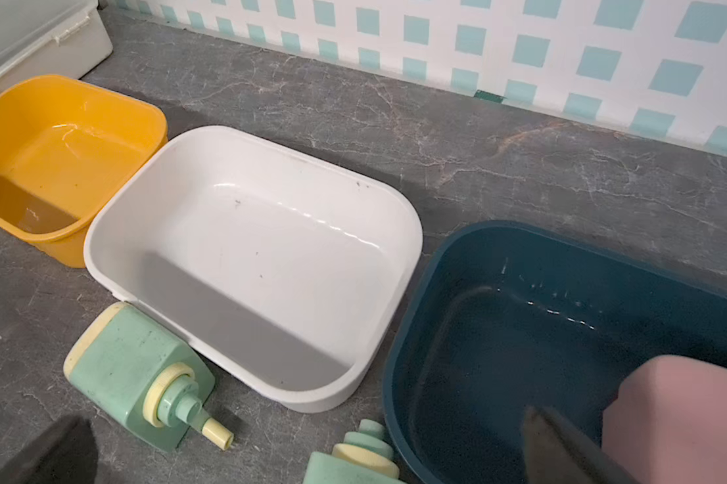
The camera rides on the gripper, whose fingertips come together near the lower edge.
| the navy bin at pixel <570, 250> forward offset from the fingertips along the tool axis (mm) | 180 |
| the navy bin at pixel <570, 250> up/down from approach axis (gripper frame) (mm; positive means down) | 68 |
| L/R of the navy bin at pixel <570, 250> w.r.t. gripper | right |
